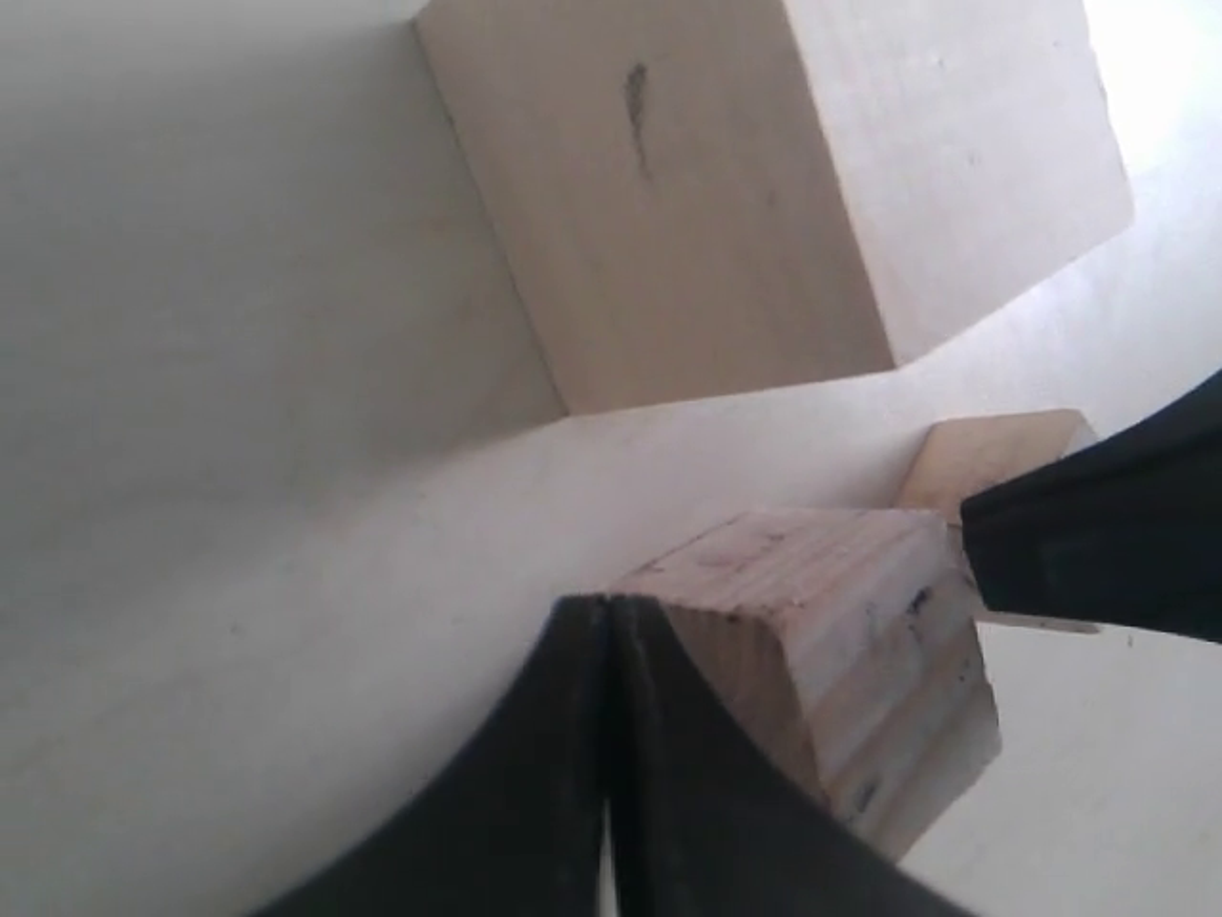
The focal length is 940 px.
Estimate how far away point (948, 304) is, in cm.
13.1
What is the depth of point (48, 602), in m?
0.131
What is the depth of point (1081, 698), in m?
0.294
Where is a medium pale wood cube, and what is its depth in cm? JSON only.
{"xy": [745, 195], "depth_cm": 13.2}
